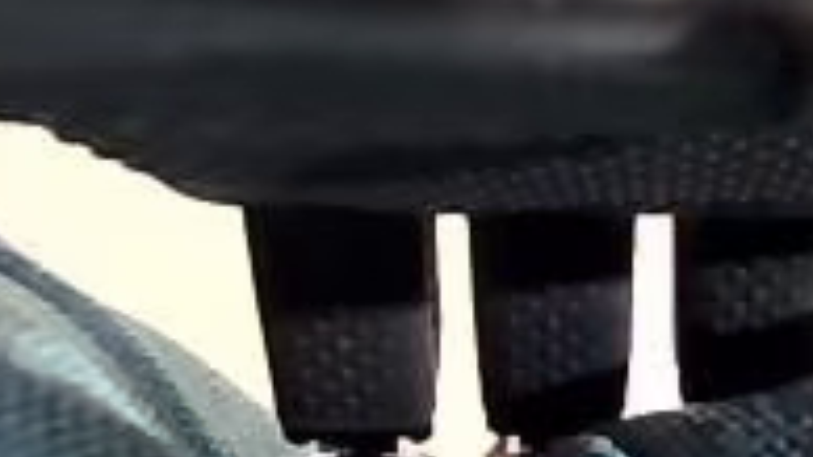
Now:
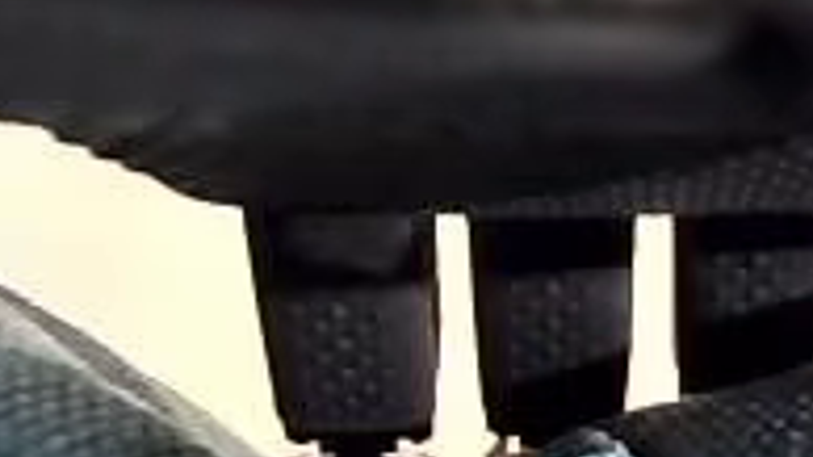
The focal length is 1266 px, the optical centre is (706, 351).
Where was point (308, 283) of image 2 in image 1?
on the gripper
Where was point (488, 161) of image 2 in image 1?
on the gripper
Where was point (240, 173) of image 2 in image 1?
on the gripper
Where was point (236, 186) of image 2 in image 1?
on the gripper
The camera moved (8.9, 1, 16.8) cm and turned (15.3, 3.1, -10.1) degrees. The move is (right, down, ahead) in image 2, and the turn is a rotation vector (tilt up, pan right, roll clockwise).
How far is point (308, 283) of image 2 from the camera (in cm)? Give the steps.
Same point in image 1: it moves with the camera, so can't triangulate
Depth by eye ≈ 11.9 cm
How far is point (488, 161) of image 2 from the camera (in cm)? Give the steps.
Same point in image 1: it moves with the camera, so can't triangulate
Depth by eye ≈ 8.5 cm
